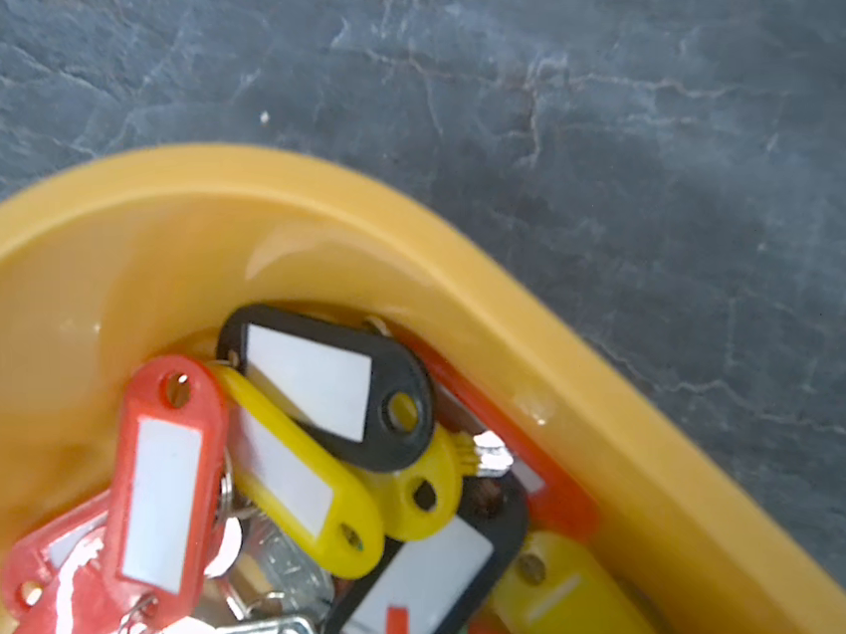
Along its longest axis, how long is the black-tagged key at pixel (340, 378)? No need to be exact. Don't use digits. forty millimetres
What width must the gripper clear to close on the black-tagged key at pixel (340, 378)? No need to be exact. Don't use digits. twenty-one millimetres
